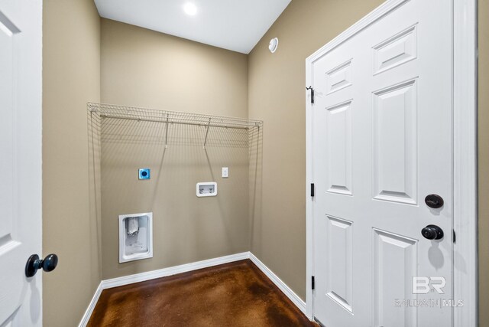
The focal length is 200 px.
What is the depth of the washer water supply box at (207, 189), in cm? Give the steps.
Opposite edges: (195, 189), (217, 189)
True span ≈ 26.0 cm
Span in the image = 217 - 195 = 22 px
Depth = focal length · true span / span in the image = 200 · 26.0 / 22 = 236.4 cm
